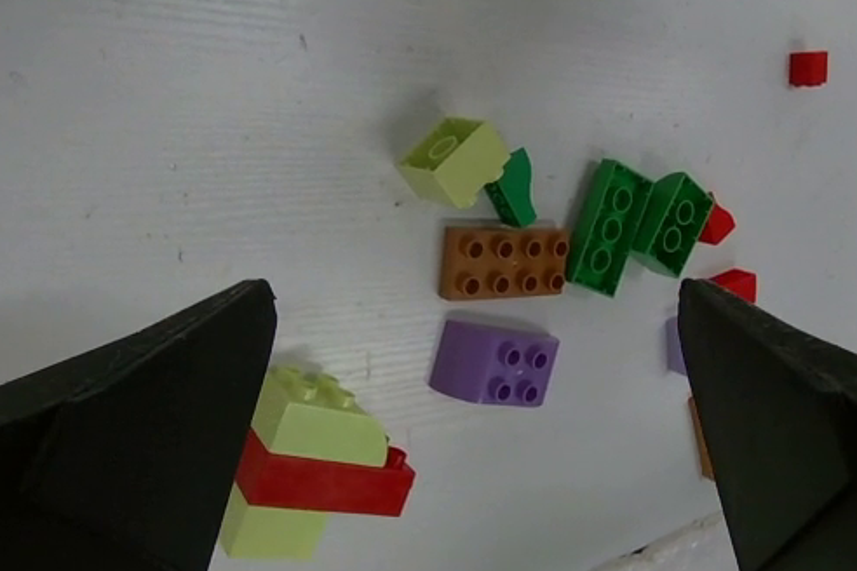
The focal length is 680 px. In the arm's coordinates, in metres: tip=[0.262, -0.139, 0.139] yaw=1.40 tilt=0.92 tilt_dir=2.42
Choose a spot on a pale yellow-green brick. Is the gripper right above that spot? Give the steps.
Pale yellow-green brick: pixel (305, 418)
Where the gripper would land: (284, 224)
Error right in the image ≈ -0.005 m (measured in the arm's xy plane; from this camera angle, the point appears right of the landing spot)
Error up in the image ≈ -0.066 m
Image right, in the arm's axes = (cos(yaw), sin(yaw)) = (cos(1.40), sin(1.40)) = (0.170, 0.985)
Image up, in the arm's axes = (-sin(yaw), cos(yaw)) = (-0.985, 0.170)
Move = error right × image right + error up × image up = -0.005 × (0.170, 0.985) + (-0.066) × (-0.985, 0.170) = (0.064, -0.016) m
New position = tip + move = (0.262, -0.139) + (0.064, -0.016) = (0.326, -0.155) m
Length of the move = √(0.064² + (-0.016)²) = 0.066 m
Lined up (within 0.02 m)? 0.066 ≥ 0.02, so no
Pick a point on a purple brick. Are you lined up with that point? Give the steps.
Purple brick: pixel (486, 366)
Where the gripper would land: (284, 224)
Error right in the image ≈ 0.081 m
Error up in the image ≈ -0.068 m
Image right, in the arm's axes = (cos(yaw), sin(yaw)) = (cos(1.40), sin(1.40)) = (0.170, 0.985)
Image up, in the arm's axes = (-sin(yaw), cos(yaw)) = (-0.985, 0.170)
Move = error right × image right + error up × image up = 0.081 × (0.170, 0.985) + (-0.068) × (-0.985, 0.170) = (0.081, 0.068) m
New position = tip + move = (0.262, -0.139) + (0.081, 0.068) = (0.343, -0.071) m
Length of the move = √(0.081² + 0.068²) = 0.106 m
Lined up (within 0.02 m)? 0.106 ≥ 0.02, so no
